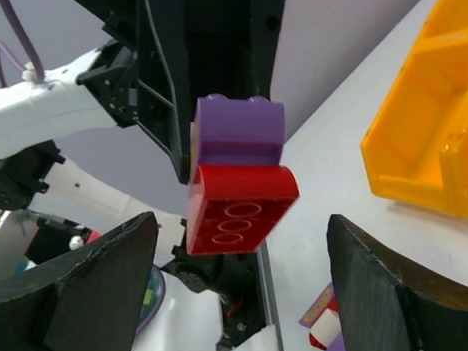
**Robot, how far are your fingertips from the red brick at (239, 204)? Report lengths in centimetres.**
2.1 cm

